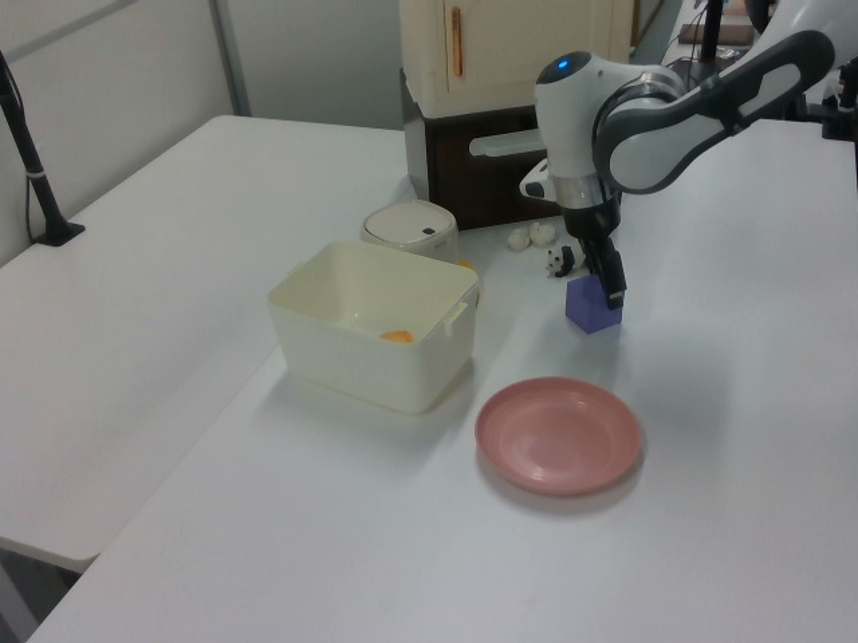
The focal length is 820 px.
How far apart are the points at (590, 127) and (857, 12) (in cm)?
29.7
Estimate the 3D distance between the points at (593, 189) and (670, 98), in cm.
15.1
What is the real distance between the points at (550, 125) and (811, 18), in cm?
29.9
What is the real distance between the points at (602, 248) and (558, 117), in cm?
20.4
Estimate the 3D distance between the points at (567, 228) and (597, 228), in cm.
4.5
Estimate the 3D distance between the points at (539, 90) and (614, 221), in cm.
21.1
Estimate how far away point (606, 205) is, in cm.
105.9
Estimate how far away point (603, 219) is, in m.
1.067
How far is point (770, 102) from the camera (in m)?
0.843
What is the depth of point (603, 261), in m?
1.069
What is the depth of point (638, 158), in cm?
88.8
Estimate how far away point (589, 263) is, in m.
1.203
